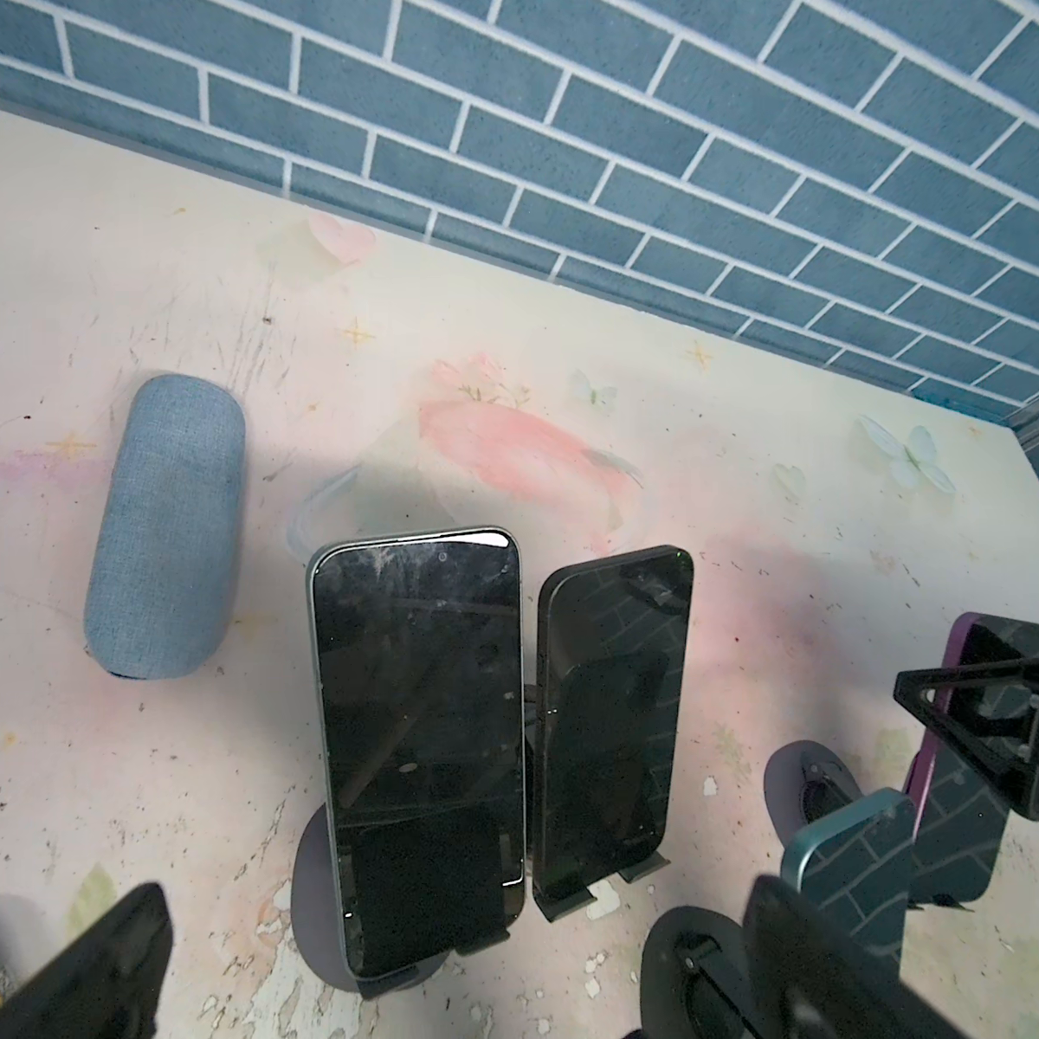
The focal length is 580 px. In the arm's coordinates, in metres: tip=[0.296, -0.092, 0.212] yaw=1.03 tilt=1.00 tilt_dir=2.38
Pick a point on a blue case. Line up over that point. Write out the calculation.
Blue case: at (166, 553)
Where the gripper would land: (296, 911)
Gap right in the picture ~ -0.082 m
Gap up in the picture ~ 0.141 m
Picture right, in the arm's axes = (cos(yaw), sin(yaw)) = (cos(1.03), sin(1.03)) = (0.515, 0.857)
Picture up, in the arm's axes = (-sin(yaw), cos(yaw)) = (-0.857, 0.515)
Move = gap right * picture right + gap up * picture up = -0.082 * (0.515, 0.857) + 0.141 * (-0.857, 0.515) = (-0.163, 0.002) m
New position = tip + move = (0.296, -0.092) + (-0.163, 0.002) = (0.133, -0.090) m
Length of the move = sqrt((-0.163)**2 + 0.002**2) = 0.163 m
Lined up before moving (within 0.02 m)? 0.163 >= 0.02, so no
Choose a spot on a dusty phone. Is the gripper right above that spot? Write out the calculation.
Dusty phone: at (415, 603)
Where the gripper would land: (296, 911)
Gap right in the picture ~ 0.010 m
Gap up in the picture ~ 0.079 m
Picture right, in the arm's axes = (cos(yaw), sin(yaw)) = (cos(1.03), sin(1.03)) = (0.515, 0.857)
Picture up, in the arm's axes = (-sin(yaw), cos(yaw)) = (-0.857, 0.515)
Move = gap right * picture right + gap up * picture up = 0.010 * (0.515, 0.857) + 0.079 * (-0.857, 0.515) = (-0.063, 0.049) m
New position = tip + move = (0.296, -0.092) + (-0.063, 0.049) = (0.233, -0.043) m
Length of the move = sqrt((-0.063)**2 + 0.049**2) = 0.080 m
Lined up (within 0.02 m)? 0.080 >= 0.02, so no
